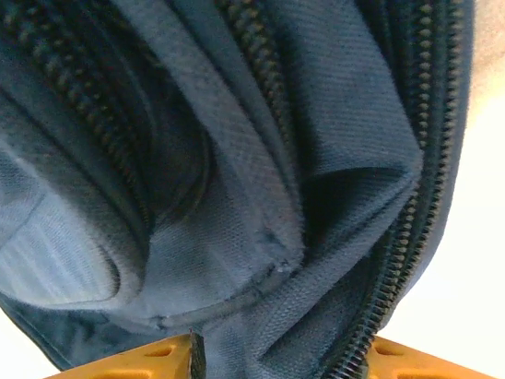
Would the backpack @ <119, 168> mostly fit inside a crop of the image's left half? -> yes
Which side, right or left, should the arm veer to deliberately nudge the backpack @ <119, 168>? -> left
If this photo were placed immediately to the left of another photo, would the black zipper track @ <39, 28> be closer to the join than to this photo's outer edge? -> no
